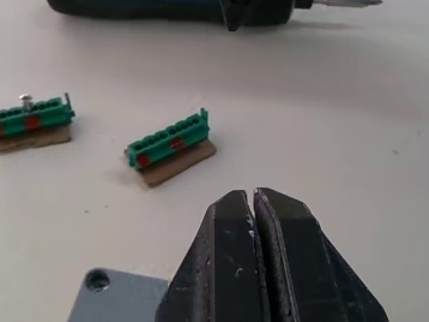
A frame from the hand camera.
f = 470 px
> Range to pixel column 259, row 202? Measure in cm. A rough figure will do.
Approx. 9 cm
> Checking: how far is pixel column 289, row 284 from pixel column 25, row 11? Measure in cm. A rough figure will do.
Approx. 34 cm
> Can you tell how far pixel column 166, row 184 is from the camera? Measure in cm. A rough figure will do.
Approx. 25 cm
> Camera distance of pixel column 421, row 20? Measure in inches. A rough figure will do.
Approx. 14 in
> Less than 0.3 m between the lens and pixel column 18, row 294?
Yes
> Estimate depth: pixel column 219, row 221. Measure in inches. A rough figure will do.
Approx. 3 in
